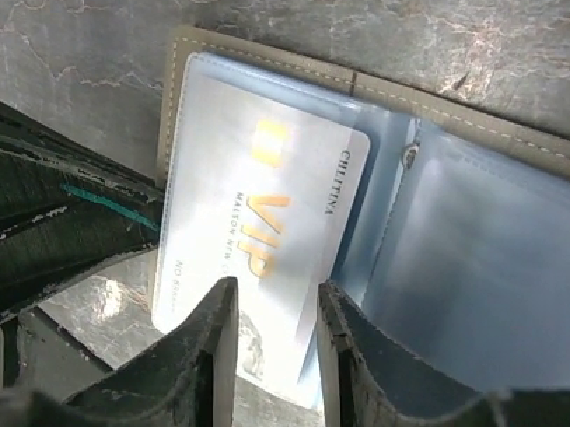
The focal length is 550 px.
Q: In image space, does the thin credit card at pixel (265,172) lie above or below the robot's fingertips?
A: above
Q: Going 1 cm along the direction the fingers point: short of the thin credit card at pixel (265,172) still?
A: yes
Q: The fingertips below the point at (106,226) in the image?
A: yes
